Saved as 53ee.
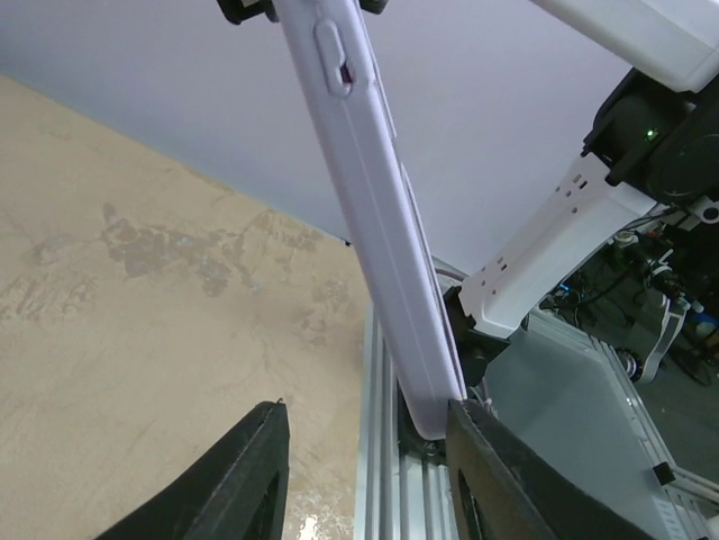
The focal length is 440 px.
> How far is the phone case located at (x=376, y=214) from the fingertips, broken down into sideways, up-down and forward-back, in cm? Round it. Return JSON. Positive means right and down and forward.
{"right_cm": 0, "down_cm": -5, "forward_cm": 0}
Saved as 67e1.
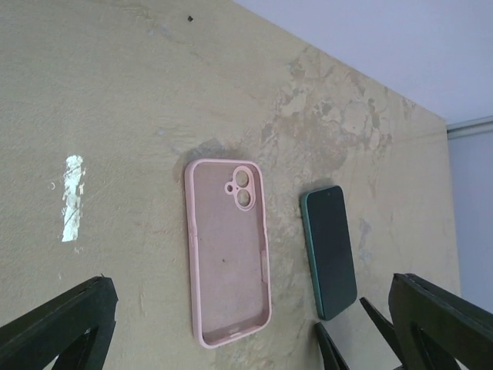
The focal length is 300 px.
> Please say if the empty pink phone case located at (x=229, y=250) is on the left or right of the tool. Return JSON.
{"answer": "left"}
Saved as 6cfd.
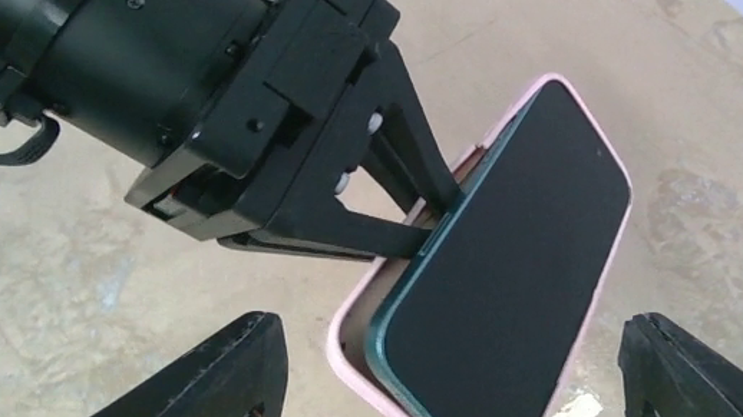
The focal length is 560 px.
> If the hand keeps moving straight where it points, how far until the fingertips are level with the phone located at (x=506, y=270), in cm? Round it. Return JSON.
{"answer_cm": 8}
